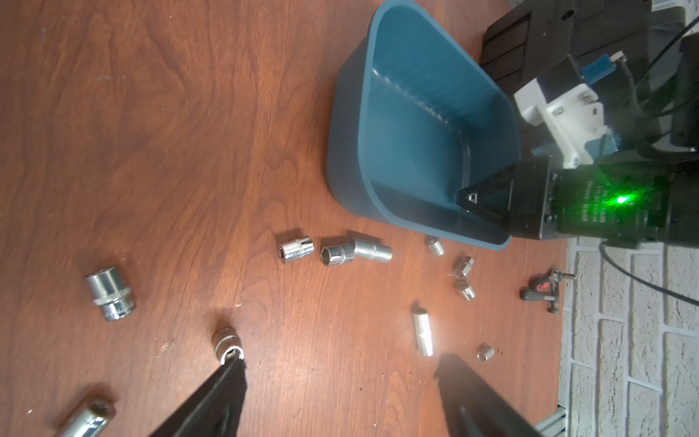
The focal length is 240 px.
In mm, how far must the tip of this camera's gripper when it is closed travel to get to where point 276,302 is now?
116

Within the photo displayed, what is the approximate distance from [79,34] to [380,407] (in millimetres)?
358

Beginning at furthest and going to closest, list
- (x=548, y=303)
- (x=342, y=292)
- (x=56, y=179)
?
(x=548, y=303)
(x=342, y=292)
(x=56, y=179)

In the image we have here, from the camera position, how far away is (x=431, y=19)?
0.663 feet

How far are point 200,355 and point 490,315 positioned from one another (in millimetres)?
407

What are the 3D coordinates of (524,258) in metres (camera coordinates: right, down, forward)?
(0.341, 0.065, 0.467)

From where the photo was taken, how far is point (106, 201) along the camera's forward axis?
5.53 inches

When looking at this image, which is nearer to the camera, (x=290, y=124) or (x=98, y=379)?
(x=98, y=379)

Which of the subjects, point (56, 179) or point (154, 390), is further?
point (154, 390)

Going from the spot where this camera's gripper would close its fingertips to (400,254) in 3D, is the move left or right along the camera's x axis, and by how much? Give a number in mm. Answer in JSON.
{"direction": "right", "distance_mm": 62}

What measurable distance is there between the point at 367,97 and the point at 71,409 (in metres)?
0.240

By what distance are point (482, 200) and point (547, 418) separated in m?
0.574

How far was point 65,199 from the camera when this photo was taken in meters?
0.131

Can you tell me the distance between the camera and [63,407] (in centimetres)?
13.0

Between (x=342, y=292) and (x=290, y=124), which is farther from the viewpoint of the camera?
(x=342, y=292)

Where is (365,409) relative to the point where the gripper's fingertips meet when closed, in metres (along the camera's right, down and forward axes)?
(0.020, 0.128, 0.152)

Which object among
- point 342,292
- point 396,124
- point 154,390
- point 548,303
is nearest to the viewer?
point 154,390

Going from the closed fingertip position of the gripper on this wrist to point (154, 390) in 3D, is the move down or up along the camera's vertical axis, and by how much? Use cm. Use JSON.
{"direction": "down", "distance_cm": 4.8}

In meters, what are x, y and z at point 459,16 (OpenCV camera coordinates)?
(0.162, -0.273, 0.347)

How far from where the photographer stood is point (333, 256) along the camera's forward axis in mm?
207

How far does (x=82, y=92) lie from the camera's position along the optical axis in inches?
5.32

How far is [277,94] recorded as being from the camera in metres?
0.197

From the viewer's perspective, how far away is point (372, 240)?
0.253 meters

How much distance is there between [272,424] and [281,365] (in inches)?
1.66

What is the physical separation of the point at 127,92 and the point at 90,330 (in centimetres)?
13.0

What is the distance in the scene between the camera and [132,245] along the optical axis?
0.147m

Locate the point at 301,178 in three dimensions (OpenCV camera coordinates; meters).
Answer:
(-0.037, -0.034, 0.209)
